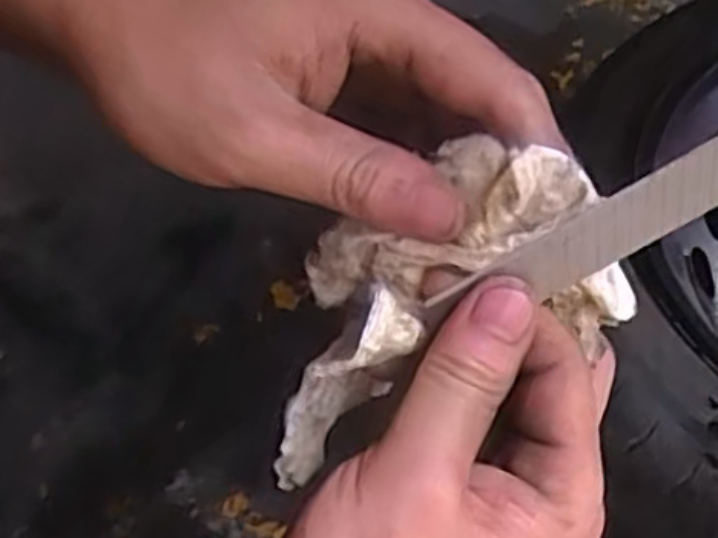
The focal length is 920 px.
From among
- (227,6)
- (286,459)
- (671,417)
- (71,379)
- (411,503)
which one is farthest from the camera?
(71,379)

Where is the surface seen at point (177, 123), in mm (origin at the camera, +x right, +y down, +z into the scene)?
(-44, -37, 251)

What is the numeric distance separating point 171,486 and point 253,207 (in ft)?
0.83

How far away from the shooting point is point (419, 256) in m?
0.25

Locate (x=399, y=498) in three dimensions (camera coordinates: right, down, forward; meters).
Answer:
(0.011, 0.053, 0.220)

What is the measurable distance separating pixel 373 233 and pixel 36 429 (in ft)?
1.78

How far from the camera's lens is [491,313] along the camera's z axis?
9.39 inches

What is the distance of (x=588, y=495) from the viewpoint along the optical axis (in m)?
0.24

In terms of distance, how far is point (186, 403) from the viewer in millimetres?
713

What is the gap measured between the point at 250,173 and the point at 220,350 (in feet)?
1.65

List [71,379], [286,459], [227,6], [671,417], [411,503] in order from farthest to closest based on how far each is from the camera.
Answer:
[71,379], [671,417], [286,459], [227,6], [411,503]

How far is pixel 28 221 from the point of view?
0.91 metres

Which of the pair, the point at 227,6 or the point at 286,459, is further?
the point at 286,459

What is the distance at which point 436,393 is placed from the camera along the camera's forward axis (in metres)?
0.23

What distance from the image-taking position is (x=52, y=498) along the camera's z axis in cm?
68.6

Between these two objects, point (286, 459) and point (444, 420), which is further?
point (286, 459)

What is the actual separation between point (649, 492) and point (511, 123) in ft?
0.93

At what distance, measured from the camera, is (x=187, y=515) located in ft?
2.12

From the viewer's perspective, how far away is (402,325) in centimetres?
25.4

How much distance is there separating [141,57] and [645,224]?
0.14m

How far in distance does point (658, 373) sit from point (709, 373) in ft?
0.09

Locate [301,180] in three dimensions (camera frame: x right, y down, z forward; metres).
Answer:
(-0.013, -0.023, 0.249)

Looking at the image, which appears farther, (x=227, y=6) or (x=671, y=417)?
(x=671, y=417)
